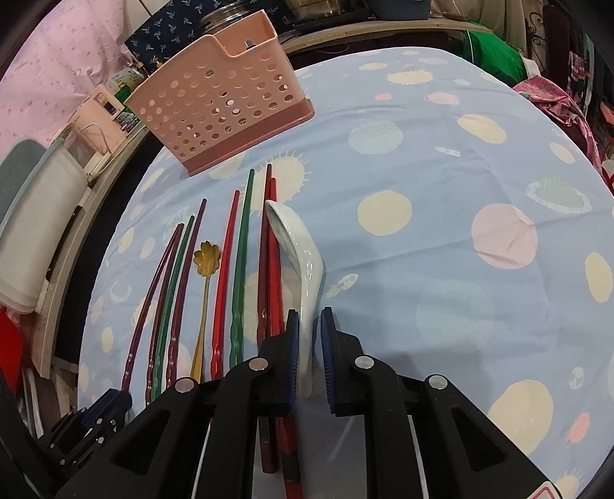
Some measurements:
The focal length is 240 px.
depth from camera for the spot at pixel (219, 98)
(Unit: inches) 8.1 inches
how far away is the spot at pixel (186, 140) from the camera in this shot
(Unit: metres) 0.246 metres
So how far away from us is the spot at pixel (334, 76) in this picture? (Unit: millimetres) 302 millimetres
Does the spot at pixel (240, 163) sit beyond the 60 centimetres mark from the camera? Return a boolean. false
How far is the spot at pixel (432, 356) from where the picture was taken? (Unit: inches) 3.7 inches
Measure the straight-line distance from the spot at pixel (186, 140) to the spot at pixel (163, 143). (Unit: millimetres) 34 millimetres
